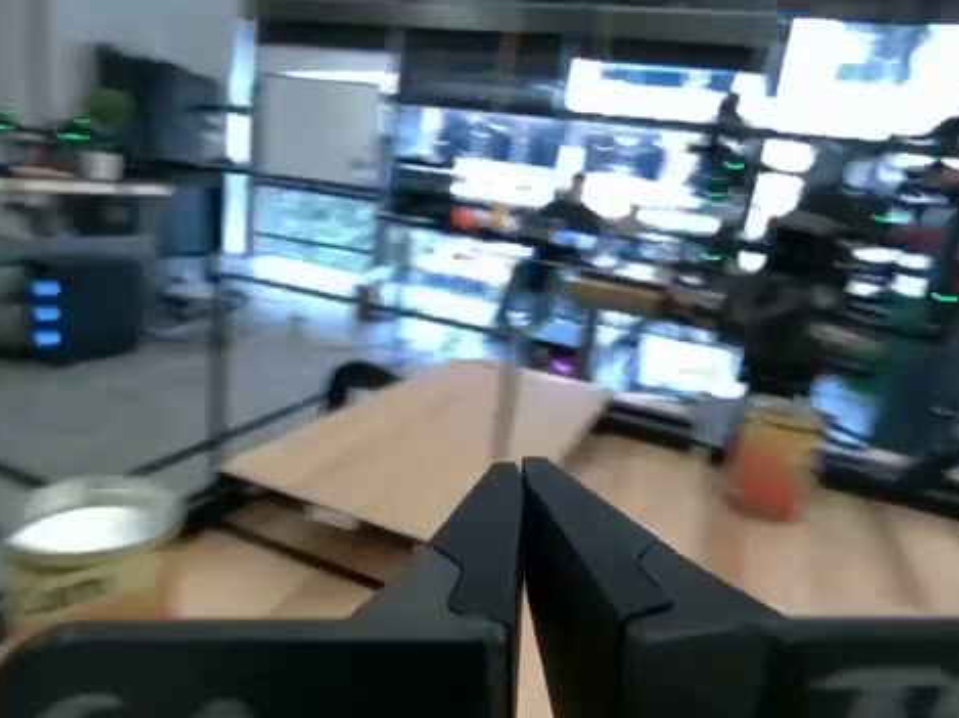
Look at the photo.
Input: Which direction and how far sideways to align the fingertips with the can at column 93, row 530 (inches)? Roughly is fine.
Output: Left: 6 inches.
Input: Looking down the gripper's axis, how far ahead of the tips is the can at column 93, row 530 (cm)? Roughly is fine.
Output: 14 centimetres.
